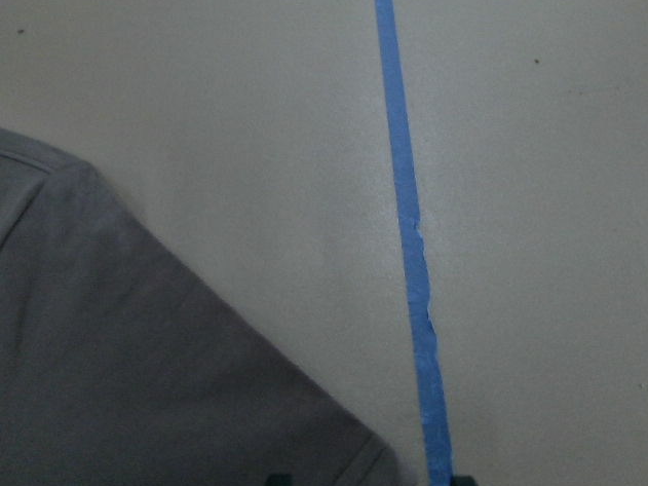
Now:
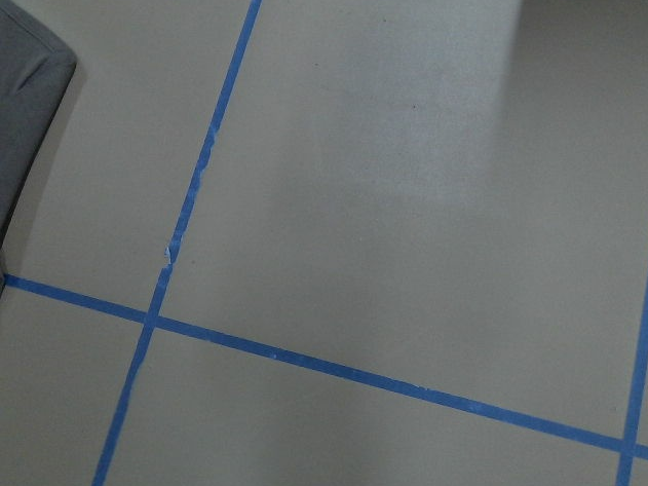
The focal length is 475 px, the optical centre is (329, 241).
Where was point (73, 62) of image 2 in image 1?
[88, 180]
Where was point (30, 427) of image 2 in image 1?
out of view
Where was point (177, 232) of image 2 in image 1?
[433, 463]
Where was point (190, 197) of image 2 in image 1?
[426, 371]
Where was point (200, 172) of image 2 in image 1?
[422, 309]
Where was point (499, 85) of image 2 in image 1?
out of view
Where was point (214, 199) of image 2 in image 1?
[479, 359]
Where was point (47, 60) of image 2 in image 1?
[35, 190]
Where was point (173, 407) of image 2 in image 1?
out of view
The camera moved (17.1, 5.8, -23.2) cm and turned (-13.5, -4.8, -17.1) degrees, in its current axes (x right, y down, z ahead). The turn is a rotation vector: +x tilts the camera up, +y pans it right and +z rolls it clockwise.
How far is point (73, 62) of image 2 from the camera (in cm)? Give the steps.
Match in image 1: (88, 180)
Lens distortion: small
Corrected for the turn = (88, 180) rotated by (13.5, 4.8, 17.1) degrees = (166, -1)
Parallax in x = 166 − 73 = 93 px
Pixels from centre = 166 − 329 = -163 px
Depth = (focal length × move right − pixels from centre × move ahead) / parallax = (475 × 17.1 − (-163) × (-23.2)) / 93 = (8122.5 − 3781.6) / 93 = 4340.9 / 93 = 46.7 cm
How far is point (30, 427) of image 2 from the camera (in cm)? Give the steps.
Match in image 1: out of view, so can't triangulate
Depth by eye ≈ 39.9 cm
